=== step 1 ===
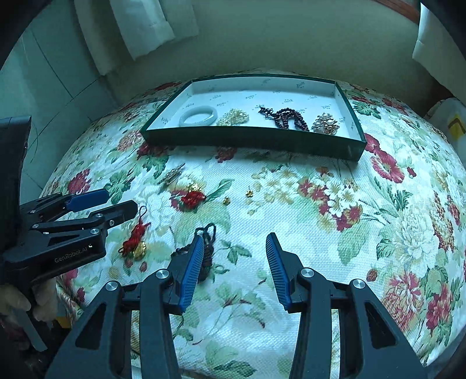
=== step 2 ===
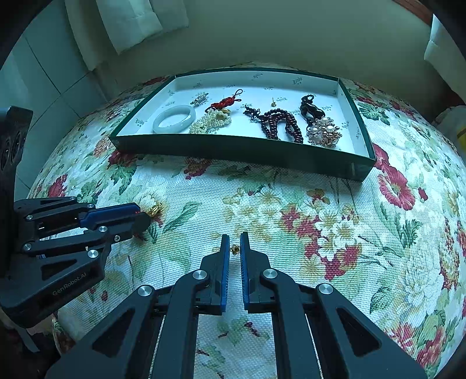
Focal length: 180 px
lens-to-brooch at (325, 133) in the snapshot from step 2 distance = 17.5 centimetres.
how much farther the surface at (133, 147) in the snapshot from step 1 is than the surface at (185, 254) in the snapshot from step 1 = 19.3 centimetres.
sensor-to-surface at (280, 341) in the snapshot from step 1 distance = 10.5 centimetres.
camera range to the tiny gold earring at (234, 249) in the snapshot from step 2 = 13.7 centimetres.
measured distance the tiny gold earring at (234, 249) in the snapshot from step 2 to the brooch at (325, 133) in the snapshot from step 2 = 15.7 centimetres.
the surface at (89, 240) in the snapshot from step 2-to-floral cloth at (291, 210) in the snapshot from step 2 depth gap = 6.6 centimetres.
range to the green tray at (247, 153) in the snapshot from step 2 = 17.0 centimetres.
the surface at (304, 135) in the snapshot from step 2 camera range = 19.5 centimetres.
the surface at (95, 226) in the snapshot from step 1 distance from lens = 10.2 centimetres.
